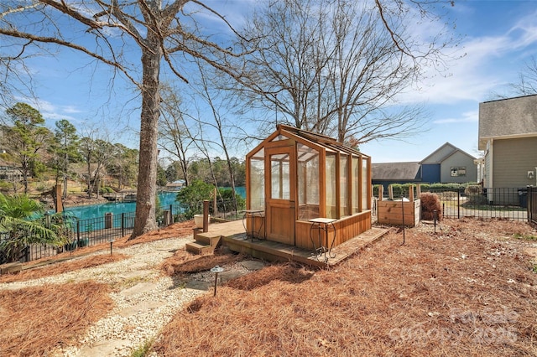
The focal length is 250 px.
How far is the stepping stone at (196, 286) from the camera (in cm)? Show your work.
Opposite edges: (185, 285), (210, 286)
Actual span ≈ 40.2 cm
Apparent span = √((210 - 185)² + (286 - 285)²) = 25 px
Depth = focal length · actual span / apparent span = 250 · 40.2 / 25 = 402.0 cm
